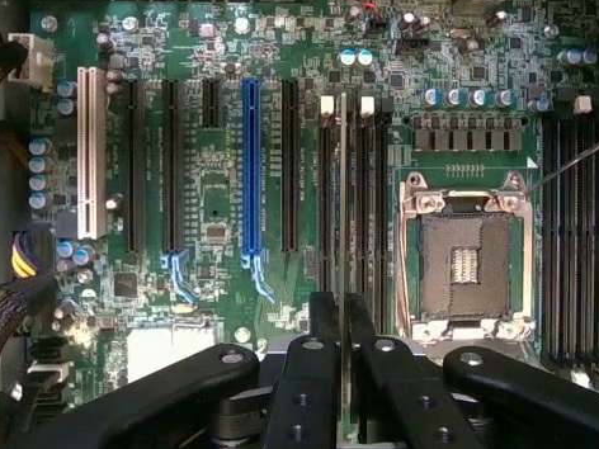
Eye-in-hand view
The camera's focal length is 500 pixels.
Question: The empty processor socket at x=463, y=256: how wide?
Answer: 48 millimetres

